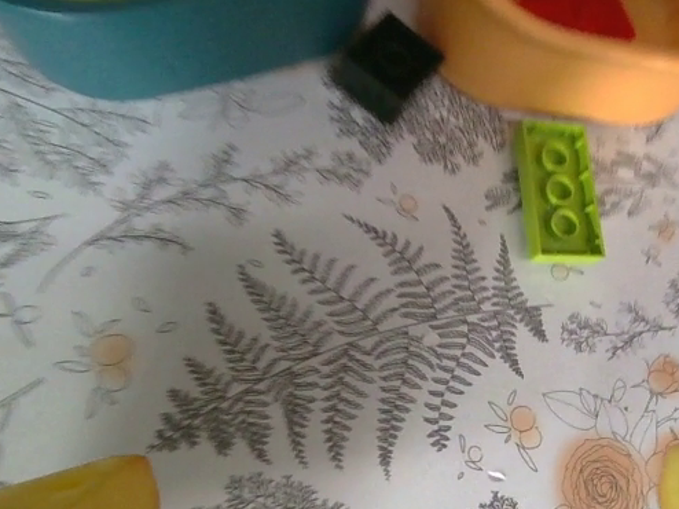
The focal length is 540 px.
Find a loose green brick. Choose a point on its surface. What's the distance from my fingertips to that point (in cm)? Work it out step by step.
Where the fingertips would meet: at (406, 477), depth ≈ 9.4 cm
Loose green brick: at (561, 209), depth ≈ 23.0 cm
Forward = object depth - fingertip depth = 23.0 - 9.4 = 13.6 cm
Right of the fingertips ≈ 6.9 cm
Down from the fingertips ≈ -6.5 cm
Distance = sqrt(forward^2 + right^2 + down^2) = sqrt(13.6^2 + 6.9^2 + (-6.5)^2) = 16.6 cm
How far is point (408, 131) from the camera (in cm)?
23.6
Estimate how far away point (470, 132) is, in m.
0.244
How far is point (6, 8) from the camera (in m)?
0.144
